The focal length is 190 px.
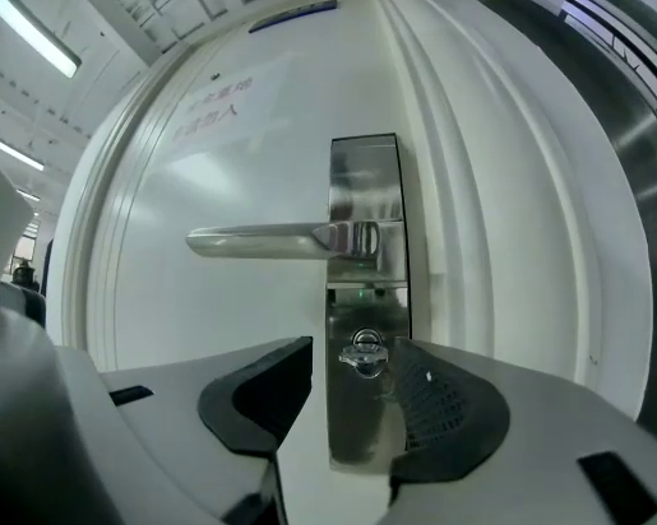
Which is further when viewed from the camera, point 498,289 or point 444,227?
point 444,227

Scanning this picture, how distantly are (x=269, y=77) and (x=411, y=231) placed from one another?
0.349 metres

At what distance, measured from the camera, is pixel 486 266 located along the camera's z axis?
3.83 inches

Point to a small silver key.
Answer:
[365, 354]

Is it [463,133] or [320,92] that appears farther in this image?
[320,92]

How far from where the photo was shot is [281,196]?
18.7 cm

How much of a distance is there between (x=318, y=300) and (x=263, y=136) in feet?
0.687

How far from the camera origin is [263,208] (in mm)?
190

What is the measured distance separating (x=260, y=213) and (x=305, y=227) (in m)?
0.109

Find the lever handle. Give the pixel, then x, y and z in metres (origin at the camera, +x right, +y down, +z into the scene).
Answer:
(268, 241), at (-0.035, -0.012, 0.109)

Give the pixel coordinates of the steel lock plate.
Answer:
(365, 215)

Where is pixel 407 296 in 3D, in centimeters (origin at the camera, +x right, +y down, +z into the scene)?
(5.7, 2.5, 13.3)

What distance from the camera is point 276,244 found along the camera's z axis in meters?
0.109

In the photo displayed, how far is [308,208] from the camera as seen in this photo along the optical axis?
17.6 cm

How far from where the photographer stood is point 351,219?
0.154 m

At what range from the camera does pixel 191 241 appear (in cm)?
11.5

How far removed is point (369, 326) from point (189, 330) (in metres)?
0.201

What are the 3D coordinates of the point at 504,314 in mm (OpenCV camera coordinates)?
(103, 33, 88)

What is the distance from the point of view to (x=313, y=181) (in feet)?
0.591

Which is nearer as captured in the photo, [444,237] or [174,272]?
[444,237]
